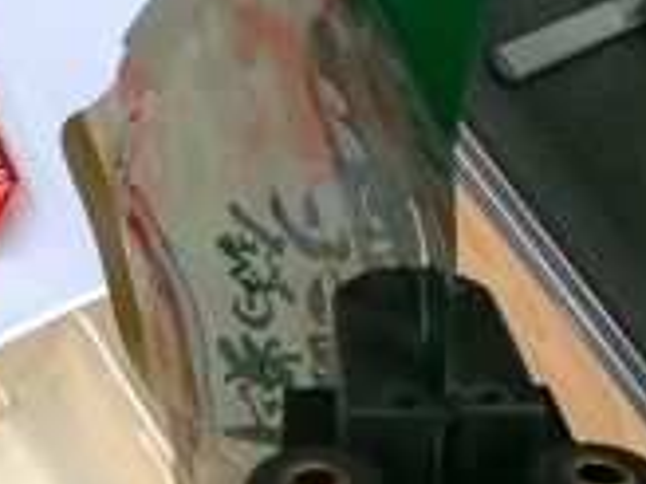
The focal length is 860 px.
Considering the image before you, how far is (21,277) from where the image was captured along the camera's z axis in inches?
13.53

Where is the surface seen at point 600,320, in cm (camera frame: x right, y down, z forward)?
(43.7, 12.5, 133.8)

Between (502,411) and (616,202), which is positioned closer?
(502,411)

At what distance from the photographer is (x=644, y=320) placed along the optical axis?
1378mm

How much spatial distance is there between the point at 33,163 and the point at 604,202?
1247 millimetres

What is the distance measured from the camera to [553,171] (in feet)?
4.740

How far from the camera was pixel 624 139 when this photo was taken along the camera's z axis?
1.544m

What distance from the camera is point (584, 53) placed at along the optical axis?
63.00 inches

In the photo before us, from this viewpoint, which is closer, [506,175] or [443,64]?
[443,64]

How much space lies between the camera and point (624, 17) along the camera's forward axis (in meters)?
1.632

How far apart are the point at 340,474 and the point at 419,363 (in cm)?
2.0

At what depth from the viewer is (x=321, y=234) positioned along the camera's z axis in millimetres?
118

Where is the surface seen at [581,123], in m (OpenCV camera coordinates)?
(0.456, -0.208, 1.516)

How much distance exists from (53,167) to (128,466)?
0.133m

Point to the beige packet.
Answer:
(289, 222)

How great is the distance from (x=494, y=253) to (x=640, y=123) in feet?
4.056

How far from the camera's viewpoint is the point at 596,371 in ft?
1.514

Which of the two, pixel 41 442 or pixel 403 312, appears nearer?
pixel 403 312
